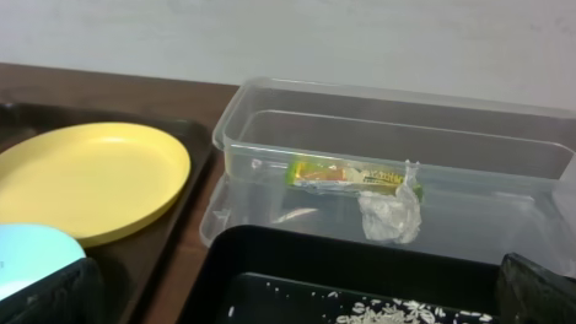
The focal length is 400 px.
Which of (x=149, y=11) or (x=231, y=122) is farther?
(x=149, y=11)

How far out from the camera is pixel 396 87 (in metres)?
0.581

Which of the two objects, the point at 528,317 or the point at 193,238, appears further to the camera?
the point at 193,238

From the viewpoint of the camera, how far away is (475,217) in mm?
295

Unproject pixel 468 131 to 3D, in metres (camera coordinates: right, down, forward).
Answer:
(0.172, -0.029, 0.375)

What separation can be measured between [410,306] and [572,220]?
0.475 feet

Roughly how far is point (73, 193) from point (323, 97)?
0.247 metres

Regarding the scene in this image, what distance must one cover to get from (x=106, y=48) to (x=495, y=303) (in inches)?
25.21

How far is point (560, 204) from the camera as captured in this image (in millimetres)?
290

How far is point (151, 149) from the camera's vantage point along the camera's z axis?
1.387 ft

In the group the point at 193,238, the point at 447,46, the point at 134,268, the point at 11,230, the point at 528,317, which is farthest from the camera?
the point at 447,46

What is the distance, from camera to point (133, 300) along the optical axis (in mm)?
269

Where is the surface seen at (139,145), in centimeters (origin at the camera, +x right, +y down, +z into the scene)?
(-15.9, -1.8, 42.9)

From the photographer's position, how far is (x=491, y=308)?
0.091m

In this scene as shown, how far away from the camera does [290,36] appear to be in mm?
559

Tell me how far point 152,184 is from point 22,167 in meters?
0.130

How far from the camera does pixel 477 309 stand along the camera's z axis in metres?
0.280

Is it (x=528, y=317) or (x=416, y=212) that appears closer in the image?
(x=528, y=317)

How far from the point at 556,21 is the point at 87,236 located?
1.943ft

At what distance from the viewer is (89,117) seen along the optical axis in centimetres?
47.8

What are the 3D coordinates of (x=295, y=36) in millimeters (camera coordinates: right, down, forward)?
(11, -178, 558)

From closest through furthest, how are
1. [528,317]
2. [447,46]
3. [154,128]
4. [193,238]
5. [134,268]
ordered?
[528,317]
[134,268]
[193,238]
[154,128]
[447,46]

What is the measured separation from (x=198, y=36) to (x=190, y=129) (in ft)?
0.595
